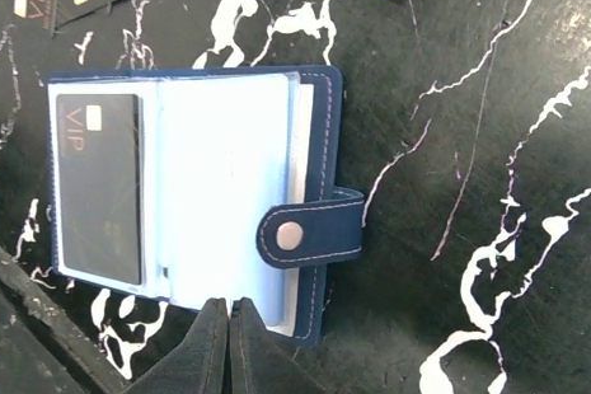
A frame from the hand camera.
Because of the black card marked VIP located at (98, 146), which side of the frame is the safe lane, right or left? right
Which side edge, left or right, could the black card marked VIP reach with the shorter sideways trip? left
